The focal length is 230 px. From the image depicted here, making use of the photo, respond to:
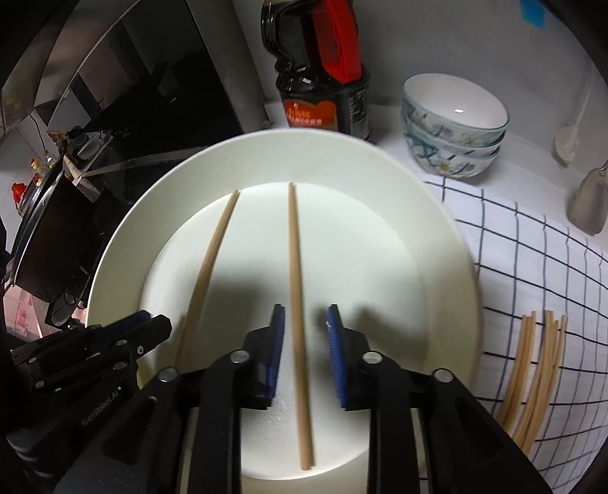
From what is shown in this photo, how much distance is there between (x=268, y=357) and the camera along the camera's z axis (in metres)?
0.081

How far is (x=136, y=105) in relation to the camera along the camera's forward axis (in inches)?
10.03

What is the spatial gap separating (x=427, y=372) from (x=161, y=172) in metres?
0.469

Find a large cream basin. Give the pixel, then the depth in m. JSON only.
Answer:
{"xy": [448, 243], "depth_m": 0.116}

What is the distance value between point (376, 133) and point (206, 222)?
0.805ft

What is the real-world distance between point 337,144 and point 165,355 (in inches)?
8.93

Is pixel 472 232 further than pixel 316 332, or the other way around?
pixel 472 232

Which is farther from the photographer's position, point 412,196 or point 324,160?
point 324,160

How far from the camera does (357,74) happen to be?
0.164m

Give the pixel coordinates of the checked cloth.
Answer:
(532, 266)

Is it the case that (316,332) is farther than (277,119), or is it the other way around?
(277,119)

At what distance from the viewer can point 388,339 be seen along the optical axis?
5.72 inches

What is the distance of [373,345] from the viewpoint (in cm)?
14.5

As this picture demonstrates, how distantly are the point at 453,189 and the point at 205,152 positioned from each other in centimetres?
25.0

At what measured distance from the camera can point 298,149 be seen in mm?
187

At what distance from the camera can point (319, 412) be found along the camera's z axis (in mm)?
131

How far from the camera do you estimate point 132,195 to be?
34.5 centimetres

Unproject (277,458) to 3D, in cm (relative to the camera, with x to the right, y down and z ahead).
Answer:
(-2.0, 13.9, 11.9)

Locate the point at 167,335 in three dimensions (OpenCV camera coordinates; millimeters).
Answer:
(-98, 54, 140)

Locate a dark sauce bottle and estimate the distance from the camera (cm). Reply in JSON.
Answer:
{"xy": [323, 87], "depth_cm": 17.7}
